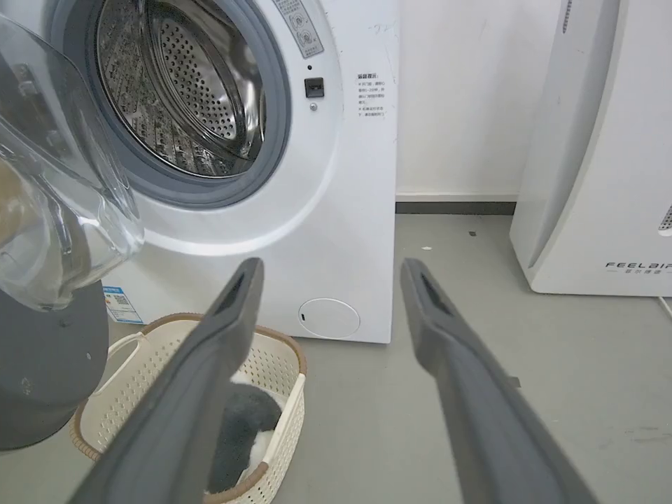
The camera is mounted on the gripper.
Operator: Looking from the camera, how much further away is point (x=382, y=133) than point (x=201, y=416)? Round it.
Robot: Something like 34 centimeters.
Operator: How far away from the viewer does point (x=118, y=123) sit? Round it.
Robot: The depth is 54 centimeters.
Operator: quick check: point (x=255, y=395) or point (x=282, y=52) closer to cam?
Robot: point (x=282, y=52)
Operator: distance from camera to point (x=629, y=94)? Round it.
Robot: Point (x=629, y=94) sits about 47 centimeters away.
